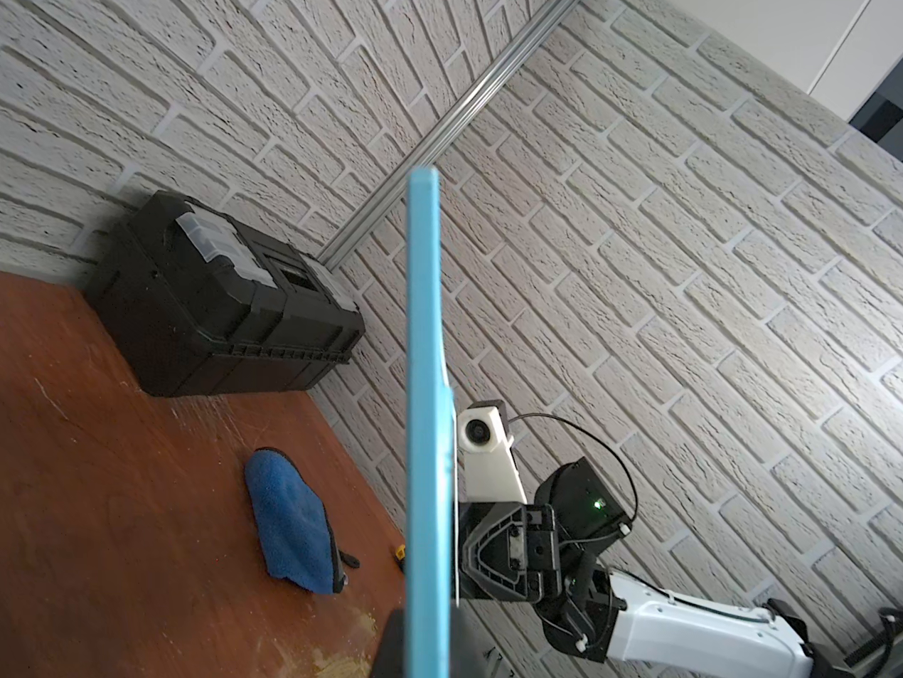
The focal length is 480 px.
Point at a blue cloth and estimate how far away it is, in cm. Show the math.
Position in the image: (290, 517)
Opposite edges: (248, 460), (329, 594)
Apparent size = √((329 - 248)² + (594 - 460)²) = 157 px
Real size ≈ 18.0 cm
Depth = focal length × real size / apparent size = 480 × 18.0 / 157 = 55.0 cm
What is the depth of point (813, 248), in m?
0.684
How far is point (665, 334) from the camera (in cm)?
73.7
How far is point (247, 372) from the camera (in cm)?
67.5
